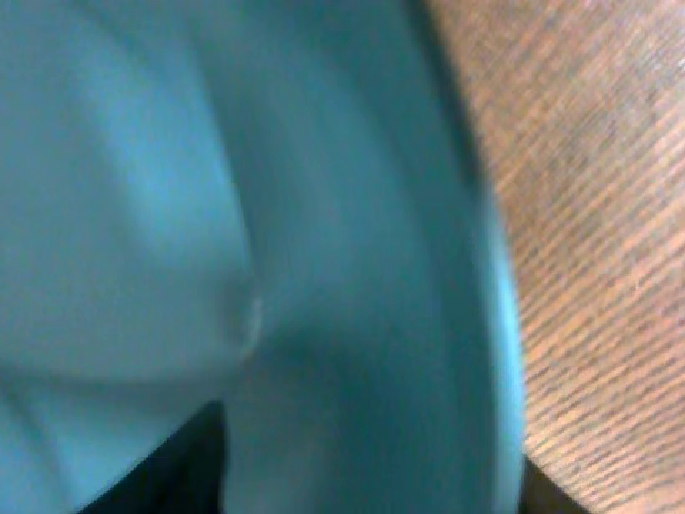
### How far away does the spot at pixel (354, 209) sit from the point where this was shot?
~0.082 m

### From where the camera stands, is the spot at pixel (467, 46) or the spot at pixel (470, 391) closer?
the spot at pixel (467, 46)

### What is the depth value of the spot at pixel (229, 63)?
~0.074 m

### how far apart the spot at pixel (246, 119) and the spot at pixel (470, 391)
~0.066 m

